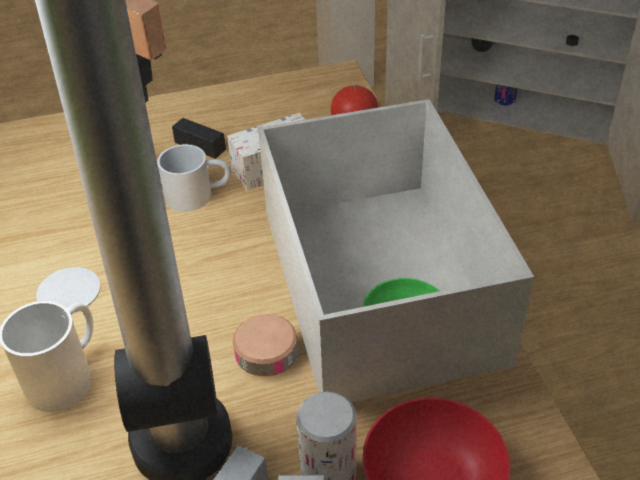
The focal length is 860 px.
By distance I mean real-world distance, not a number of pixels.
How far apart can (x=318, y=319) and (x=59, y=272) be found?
1.598 feet

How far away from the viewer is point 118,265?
83.1cm

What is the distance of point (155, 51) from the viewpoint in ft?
3.290

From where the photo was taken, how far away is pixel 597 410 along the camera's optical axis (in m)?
1.844

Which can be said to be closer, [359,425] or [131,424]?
[131,424]

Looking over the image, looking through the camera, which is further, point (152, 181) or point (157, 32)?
point (157, 32)

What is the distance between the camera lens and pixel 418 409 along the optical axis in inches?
40.85

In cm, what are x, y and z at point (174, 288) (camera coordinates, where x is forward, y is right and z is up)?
(87.2, -14.8, -4.9)

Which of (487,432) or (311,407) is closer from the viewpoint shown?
(311,407)

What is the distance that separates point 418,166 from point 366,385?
42.0 centimetres

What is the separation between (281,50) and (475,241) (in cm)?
191.8

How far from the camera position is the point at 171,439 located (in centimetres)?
98.6

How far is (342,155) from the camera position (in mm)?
1303

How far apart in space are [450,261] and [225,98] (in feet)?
1.890

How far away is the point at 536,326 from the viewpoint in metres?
2.018

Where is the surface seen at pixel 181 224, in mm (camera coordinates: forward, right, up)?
(1346, -218, 24)

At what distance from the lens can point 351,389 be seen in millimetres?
1074

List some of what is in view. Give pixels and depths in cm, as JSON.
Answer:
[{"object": "can", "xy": [327, 436], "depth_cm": 91.4}, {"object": "coaster", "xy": [70, 287], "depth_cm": 124.9}]
